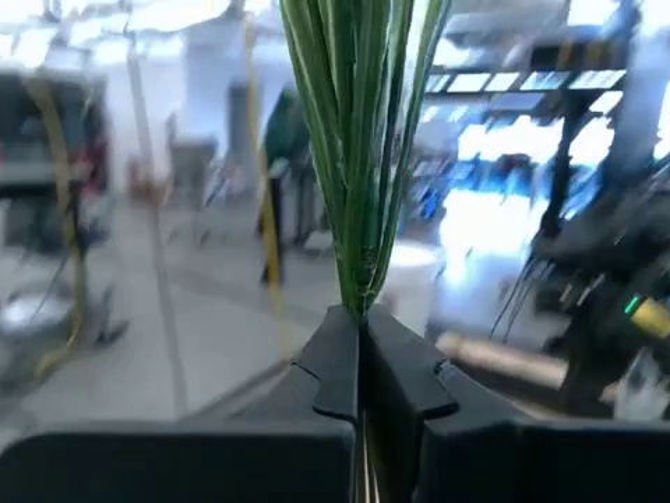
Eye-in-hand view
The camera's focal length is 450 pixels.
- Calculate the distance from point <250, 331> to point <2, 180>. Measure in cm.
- approximately 170.6 centimeters
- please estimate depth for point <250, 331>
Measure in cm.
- approximately 308.3 centimeters
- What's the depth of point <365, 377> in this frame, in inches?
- approximately 3.5 inches
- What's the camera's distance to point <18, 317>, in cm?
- approximately 264.8 centimeters
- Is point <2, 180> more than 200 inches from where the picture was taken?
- nope
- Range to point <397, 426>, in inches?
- approximately 2.9 inches
